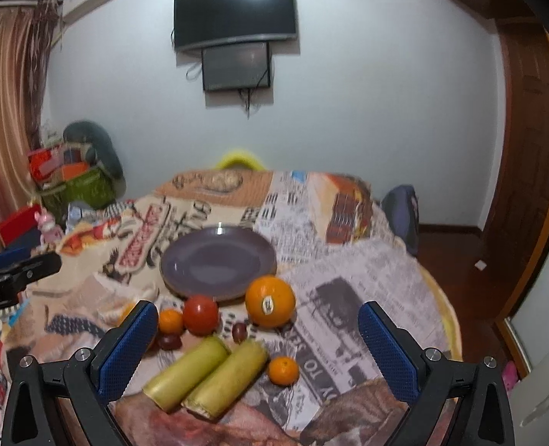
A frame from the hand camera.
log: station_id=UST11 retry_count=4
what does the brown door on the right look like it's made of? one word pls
wood
Tell me the distance from the viewpoint to the red tomato at (200,313).
Looks like 25.7 centimetres.
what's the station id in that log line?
the station id is UST11.
the depth at the tangerine at (284,371)?
I'd say 21.2 centimetres.
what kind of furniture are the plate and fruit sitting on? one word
bed
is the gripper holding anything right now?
no, the gripper is open and there's nothing between its fingers.
Is the empty purple plate at (218,262) farther from the camera than the green crate at (76,184)?
Nope.
